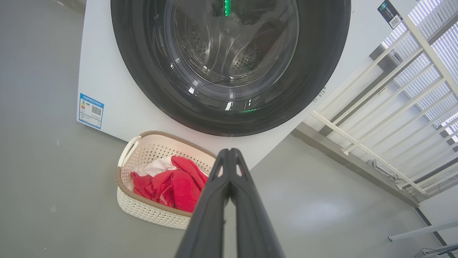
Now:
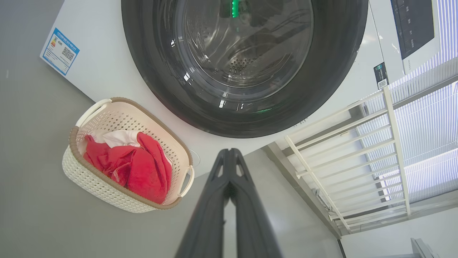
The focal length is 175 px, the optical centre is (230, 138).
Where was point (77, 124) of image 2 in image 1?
[118, 164]
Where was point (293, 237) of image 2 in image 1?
[360, 217]
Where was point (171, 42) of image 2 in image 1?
[171, 65]
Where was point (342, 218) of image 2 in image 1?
[413, 182]
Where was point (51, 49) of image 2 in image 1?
[83, 111]
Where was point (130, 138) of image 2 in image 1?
[166, 164]
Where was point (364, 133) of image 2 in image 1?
[405, 83]
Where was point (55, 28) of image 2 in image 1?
[81, 93]
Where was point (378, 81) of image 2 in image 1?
[388, 20]
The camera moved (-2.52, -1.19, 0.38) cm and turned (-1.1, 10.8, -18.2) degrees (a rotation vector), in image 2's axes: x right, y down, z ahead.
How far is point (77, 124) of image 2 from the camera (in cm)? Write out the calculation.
Same point in image 1: (118, 164)
Lens distortion: too large to triangulate
Depth by eye ≈ 34.1 cm
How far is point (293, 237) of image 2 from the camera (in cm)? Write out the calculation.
Same point in image 1: (360, 217)
Lens distortion: small
Without the rotation = (360, 217) rotated by (1.1, -10.8, 18.2) degrees = (288, 234)
Parallax in x = 288 - 293 = -5 px, too small to triangulate
Depth by eye ≈ 137.3 cm
